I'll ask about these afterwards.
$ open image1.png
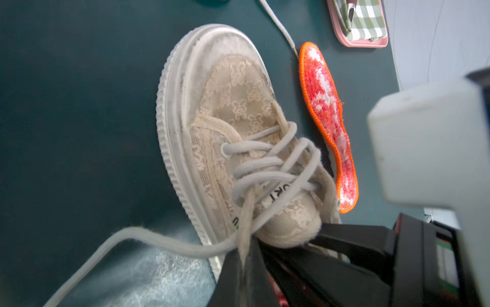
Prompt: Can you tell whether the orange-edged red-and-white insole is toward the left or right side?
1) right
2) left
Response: 1) right

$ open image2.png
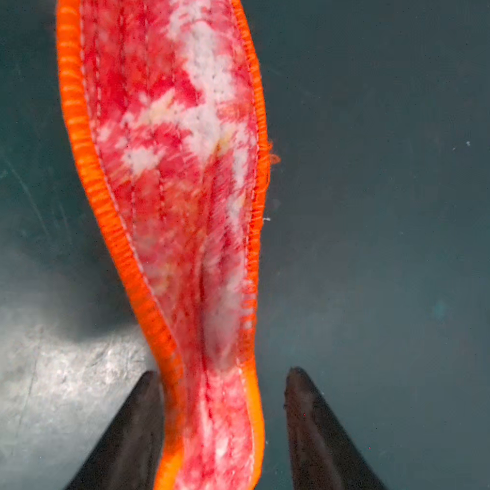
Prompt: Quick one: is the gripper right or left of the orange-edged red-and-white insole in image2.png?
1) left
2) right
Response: 2) right

